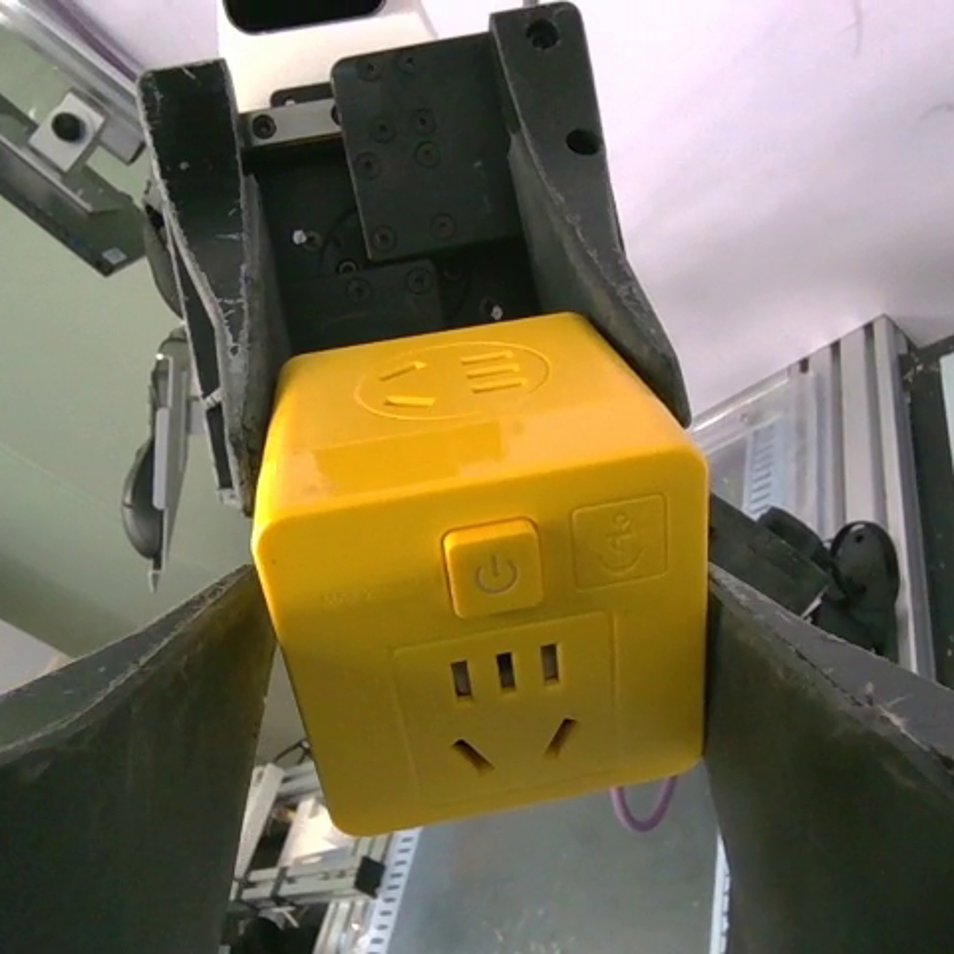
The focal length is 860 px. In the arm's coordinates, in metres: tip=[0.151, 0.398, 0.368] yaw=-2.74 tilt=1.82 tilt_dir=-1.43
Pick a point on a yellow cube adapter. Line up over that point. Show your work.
Yellow cube adapter: at (479, 495)
Going straight down, the gripper lands at: (475, 578)
Offset right in the image ≈ 0.027 m
Offset up in the image ≈ -0.032 m (as if seen from straight overhead; perspective puts the point's pixel above the landing spot)
Image right, in the arm's axes = (cos(yaw), sin(yaw)) = (cos(-2.74), sin(-2.74)) = (-0.920, -0.391)
Image up, in the arm's axes = (-sin(yaw), cos(yaw)) = (0.391, -0.920)
Move = offset right × image right + offset up × image up = 0.027 × (-0.920, -0.391) + (-0.032) × (0.391, -0.920) = (-0.037, 0.019) m
Goal = tip + move = (0.151, 0.398) + (-0.037, 0.019) = (0.114, 0.417) m
Length of the move = √((-0.037)² + 0.019²) = 0.042 m
Already lined up (within 0.02 m)? 0.042 ≥ 0.02, so no
